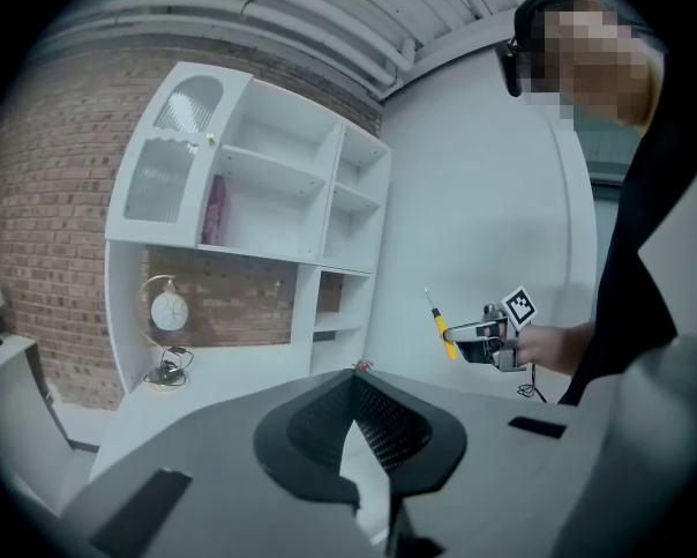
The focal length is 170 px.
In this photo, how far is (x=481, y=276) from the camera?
587 millimetres

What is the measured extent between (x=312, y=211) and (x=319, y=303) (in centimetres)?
49.1

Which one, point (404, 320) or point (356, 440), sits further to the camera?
point (404, 320)

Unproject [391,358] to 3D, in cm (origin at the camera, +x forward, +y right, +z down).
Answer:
(89.3, 23.8, 44.0)

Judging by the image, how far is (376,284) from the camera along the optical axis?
3.399ft

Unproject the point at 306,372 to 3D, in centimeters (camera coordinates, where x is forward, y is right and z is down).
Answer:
(68.8, -18.3, 40.4)

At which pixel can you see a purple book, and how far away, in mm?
(214,209), 484 mm

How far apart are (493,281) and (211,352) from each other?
1224 mm

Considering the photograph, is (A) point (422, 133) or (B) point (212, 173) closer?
(B) point (212, 173)

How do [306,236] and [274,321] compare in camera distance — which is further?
[274,321]

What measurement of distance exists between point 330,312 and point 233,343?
0.550 m

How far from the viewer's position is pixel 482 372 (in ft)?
1.739

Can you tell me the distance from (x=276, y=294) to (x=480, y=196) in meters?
1.073

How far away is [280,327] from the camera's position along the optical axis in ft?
3.002

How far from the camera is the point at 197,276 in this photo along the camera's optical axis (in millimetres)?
650

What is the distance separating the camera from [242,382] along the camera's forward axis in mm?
589

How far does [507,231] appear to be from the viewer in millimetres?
512

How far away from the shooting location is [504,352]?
10.02 inches
